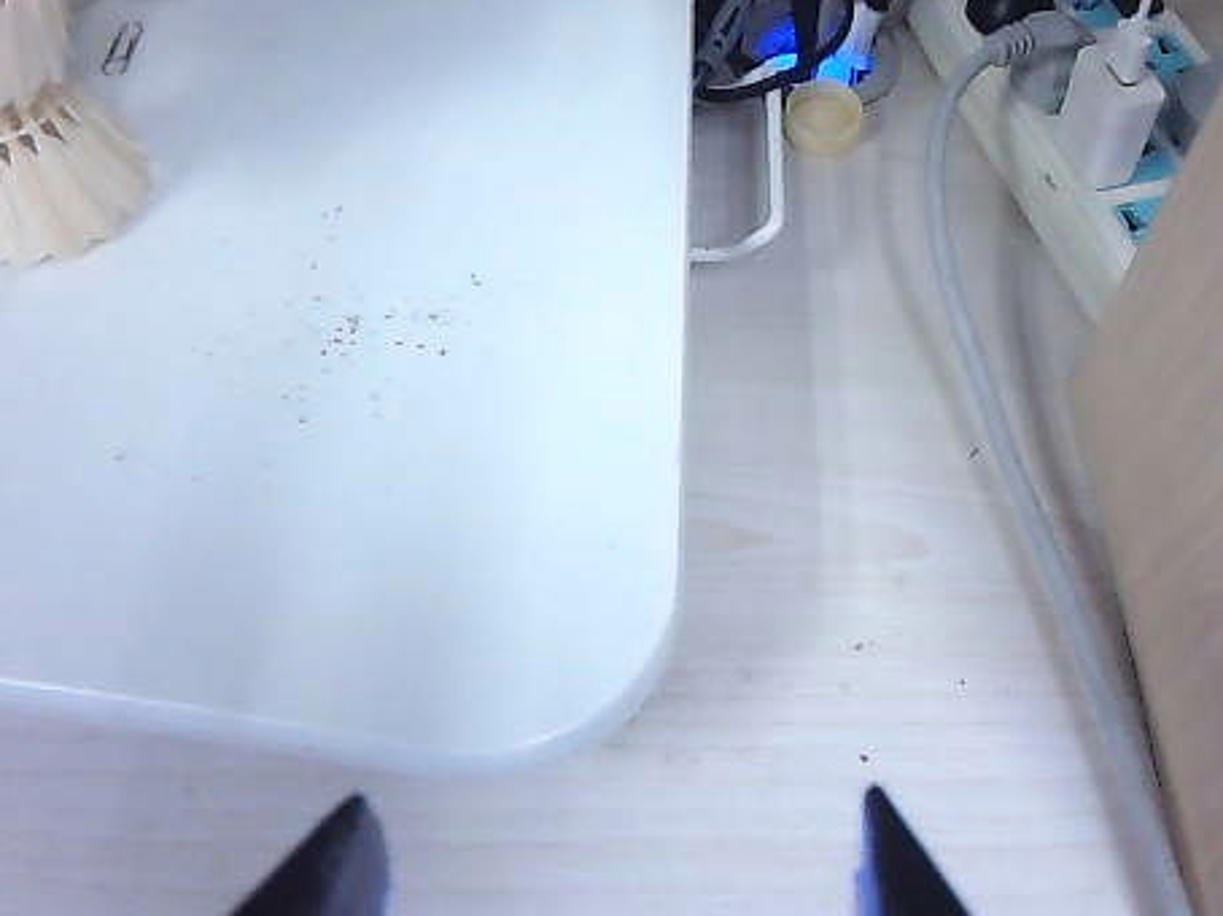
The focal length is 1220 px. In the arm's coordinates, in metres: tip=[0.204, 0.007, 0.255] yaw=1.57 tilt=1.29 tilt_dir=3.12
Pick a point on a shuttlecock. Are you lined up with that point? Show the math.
Shuttlecock: pixel (39, 179)
Where the gripper would land if it went straight down: below the picture
Offset right in the picture ≈ -0.185 m
Offset up in the picture ≈ 0.221 m
Picture right, in the arm's axes = (cos(yaw), sin(yaw)) = (cos(1.57), sin(1.57)) = (0.001, 1.000)
Picture up, in the arm's axes = (-sin(yaw), cos(yaw)) = (-1.000, 0.001)
Move = offset right * picture right + offset up * picture up = -0.185 * (0.001, 1.000) + 0.221 * (-1.000, 0.001) = (-0.221, -0.185) m
Goal = tip + move = (0.204, 0.007) + (-0.221, -0.185) = (-0.017, -0.178) m
Length of the move = sqrt((-0.221)^2 + (-0.185)^2) = 0.288 m
Lined up (within 0.02 m)? 0.288 >= 0.02, so no
